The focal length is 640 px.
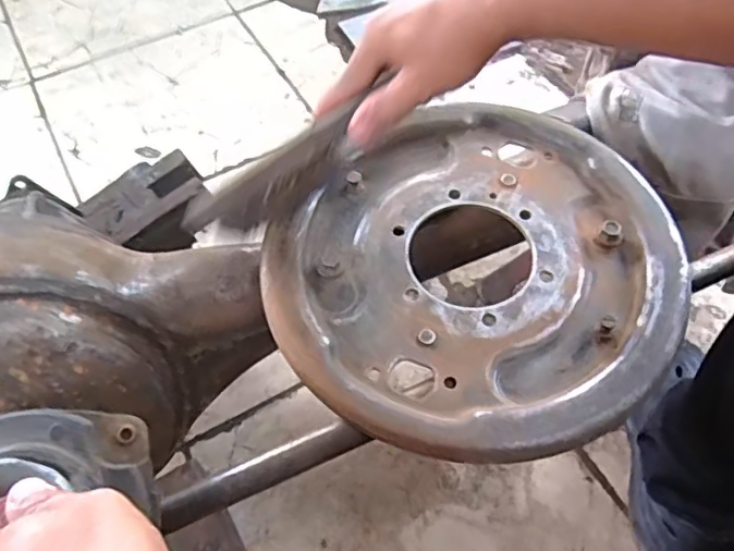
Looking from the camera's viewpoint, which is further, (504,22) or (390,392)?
(390,392)

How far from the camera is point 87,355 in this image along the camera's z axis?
407mm

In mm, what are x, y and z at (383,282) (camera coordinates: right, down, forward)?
(12, 5, 460)

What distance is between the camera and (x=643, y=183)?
483 millimetres

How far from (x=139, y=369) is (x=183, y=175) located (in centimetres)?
33.8

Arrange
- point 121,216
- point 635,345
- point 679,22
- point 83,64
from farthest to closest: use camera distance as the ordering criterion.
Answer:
1. point 83,64
2. point 121,216
3. point 635,345
4. point 679,22

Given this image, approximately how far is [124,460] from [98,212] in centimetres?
40.5

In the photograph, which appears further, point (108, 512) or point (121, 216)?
point (121, 216)

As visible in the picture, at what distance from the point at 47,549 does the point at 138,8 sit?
48.62 inches

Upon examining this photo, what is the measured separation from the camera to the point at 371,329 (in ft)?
1.45

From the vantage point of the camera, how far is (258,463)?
1.299ft

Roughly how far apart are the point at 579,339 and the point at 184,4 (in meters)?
1.10

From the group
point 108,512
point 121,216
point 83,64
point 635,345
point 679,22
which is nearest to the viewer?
point 108,512

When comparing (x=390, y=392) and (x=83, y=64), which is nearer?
(x=390, y=392)

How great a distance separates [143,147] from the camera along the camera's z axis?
1027mm

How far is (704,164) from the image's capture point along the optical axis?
20.46 inches

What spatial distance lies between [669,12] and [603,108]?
0.23m

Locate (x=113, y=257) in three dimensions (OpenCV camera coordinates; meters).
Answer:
(-0.183, -0.013, 0.464)

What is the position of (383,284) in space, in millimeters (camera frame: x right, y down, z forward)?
(12, 7, 458)

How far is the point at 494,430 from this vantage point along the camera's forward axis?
38.9cm

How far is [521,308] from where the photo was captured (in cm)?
44.6

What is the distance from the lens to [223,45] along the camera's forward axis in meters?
1.16

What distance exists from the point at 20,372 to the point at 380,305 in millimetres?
230
